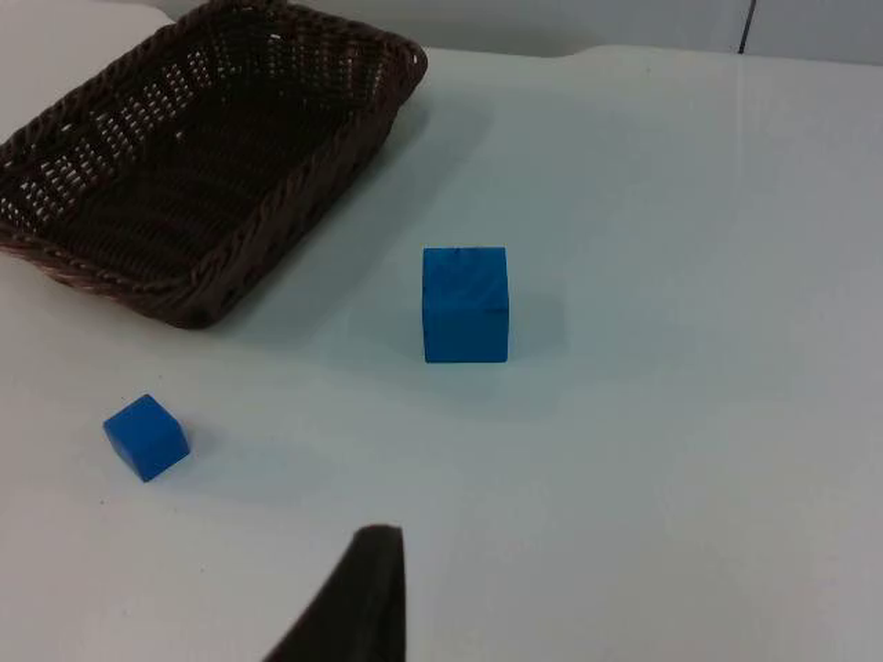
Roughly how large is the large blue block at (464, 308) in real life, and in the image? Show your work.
True span ≈ 6.8 cm
Edge pixels: (463, 248), (466, 362)
Apparent span = √((466 − 463)² + (362 − 248)²) = 114 px
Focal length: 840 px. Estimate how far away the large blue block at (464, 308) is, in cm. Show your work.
Depth = focal length × true span ÷ apparent span = 840 × 6.8 ÷ 114 = 50.1 cm
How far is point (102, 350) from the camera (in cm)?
51.9
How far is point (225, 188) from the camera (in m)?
0.599
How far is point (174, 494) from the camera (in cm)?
45.2
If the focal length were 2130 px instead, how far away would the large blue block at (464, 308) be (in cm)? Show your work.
Depth = focal length × true span ÷ apparent span = 2130 × 6.8 ÷ 114 = 127.1 cm
